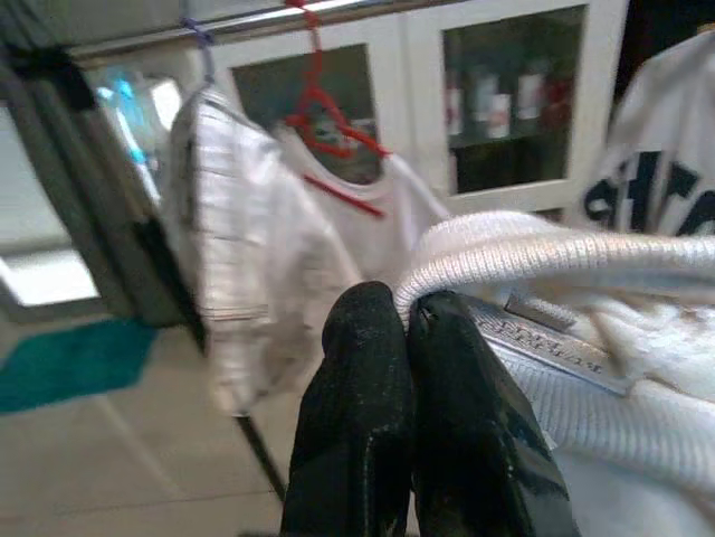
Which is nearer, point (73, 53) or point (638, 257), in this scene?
point (638, 257)

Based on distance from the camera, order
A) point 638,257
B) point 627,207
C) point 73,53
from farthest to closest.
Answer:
point 627,207
point 73,53
point 638,257

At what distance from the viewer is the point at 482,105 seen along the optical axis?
87.5 centimetres

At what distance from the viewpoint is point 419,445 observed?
6.5cm

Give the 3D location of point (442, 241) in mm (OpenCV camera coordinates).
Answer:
(17, -6, 97)

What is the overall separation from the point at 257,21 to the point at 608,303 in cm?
33.7

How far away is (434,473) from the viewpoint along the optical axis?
0.204ft

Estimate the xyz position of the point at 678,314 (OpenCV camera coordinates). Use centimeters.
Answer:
(6.6, 1.0, 9.4)

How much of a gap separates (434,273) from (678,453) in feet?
0.202

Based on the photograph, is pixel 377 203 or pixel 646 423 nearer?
pixel 646 423

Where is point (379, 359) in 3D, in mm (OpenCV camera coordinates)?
(3, 13, 67)

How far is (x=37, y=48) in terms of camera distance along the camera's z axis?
34.9 centimetres

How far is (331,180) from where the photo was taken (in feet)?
1.438

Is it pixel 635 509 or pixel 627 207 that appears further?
pixel 627 207

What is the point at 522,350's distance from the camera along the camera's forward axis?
0.313ft

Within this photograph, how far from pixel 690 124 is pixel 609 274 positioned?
0.443 metres

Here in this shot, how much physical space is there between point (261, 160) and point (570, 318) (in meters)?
0.294

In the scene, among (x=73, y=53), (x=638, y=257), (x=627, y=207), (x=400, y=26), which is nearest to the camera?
(x=638, y=257)

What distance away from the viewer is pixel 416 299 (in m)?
0.084

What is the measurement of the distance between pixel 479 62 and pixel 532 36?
0.098 meters

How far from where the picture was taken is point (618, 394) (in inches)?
3.71

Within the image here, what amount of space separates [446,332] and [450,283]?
1.4 cm

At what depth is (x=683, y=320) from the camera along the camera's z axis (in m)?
0.093
